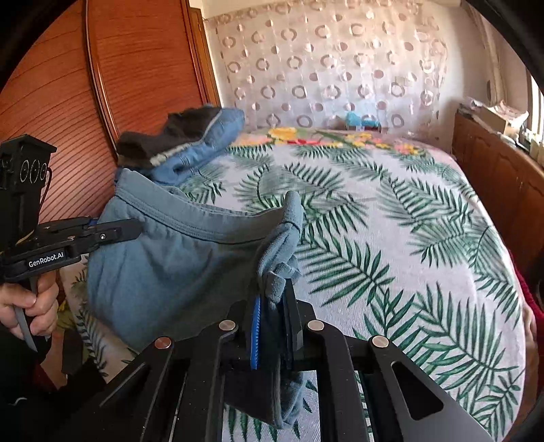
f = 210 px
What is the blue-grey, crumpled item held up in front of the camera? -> It appears to be a piece of cloth or a garment made of blue-grey fabric.
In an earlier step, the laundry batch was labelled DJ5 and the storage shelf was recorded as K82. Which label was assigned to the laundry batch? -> The laundry batch was labelled DJ5.
what's the real distance the spot at pixel (153, 229) to the bed seen at (391, 238)
Tell me briefly. -> roughly 0.248 meters
How far into the scene is the spot at pixel (275, 152), counting from the camera? Tell me briefly. -> Around 0.457 meters.
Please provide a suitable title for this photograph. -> Handling Fabric Above a Bed in a Bedroom.
I want to know how far the bed seen at (391, 238) is from the camera. Answer in a sentence. -> It's roughly 0.223 meters from the lens.
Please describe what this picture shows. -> A black gripper is in the foreground of a bedroom, with a hand visible at the left and a blue-grey piece of fabric held over a bed with a leaf-patterned cover.
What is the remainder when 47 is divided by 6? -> The remainder is 5.
